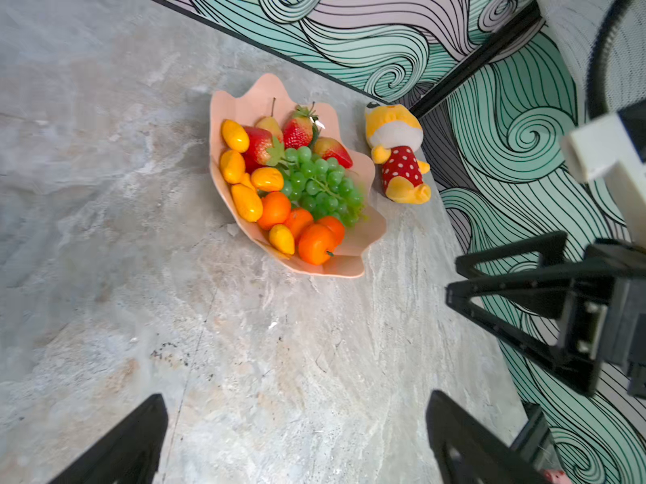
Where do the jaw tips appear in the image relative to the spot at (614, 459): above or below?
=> The jaw tips appear above the spot at (614, 459) in the image.
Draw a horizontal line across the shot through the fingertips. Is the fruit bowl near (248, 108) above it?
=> Yes.
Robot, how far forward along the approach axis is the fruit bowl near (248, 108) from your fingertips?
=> The fruit bowl near (248, 108) is 30.4 centimetres ahead.
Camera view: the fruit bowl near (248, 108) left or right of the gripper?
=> Left!
